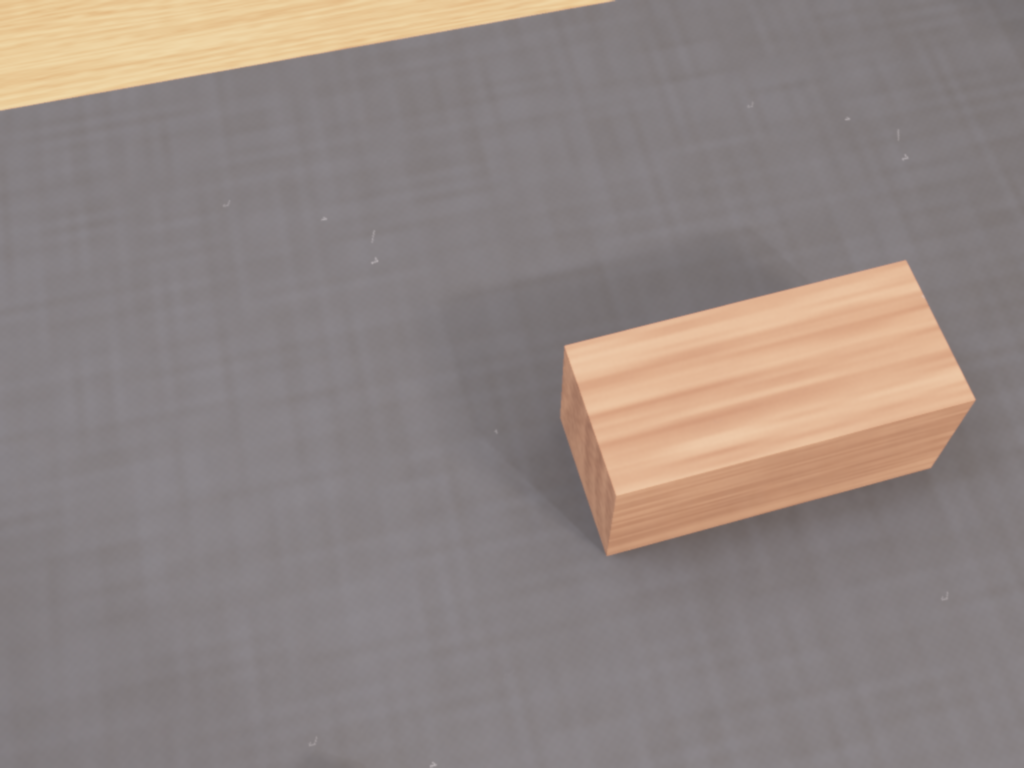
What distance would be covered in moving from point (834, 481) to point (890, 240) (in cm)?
8.1

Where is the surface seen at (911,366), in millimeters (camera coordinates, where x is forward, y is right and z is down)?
(313, 92, -4)

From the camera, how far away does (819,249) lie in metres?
0.373

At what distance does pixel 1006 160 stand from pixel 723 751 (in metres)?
0.191

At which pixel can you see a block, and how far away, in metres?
(759, 405), 0.308 metres

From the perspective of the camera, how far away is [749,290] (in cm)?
36.7

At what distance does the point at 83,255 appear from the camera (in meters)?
0.373

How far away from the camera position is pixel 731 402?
1.012 ft

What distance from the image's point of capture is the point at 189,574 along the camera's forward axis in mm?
330

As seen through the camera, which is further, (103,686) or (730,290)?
(730,290)

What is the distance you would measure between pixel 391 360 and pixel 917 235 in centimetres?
15.0

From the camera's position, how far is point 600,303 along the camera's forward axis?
36.5 centimetres

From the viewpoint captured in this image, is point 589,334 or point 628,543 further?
point 589,334

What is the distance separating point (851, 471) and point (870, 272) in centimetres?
4.8

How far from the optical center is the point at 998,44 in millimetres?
407

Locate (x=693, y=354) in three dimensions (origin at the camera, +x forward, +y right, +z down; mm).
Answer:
(314, 42, -7)

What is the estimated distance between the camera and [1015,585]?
328 millimetres

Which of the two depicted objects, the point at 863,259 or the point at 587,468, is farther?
the point at 863,259
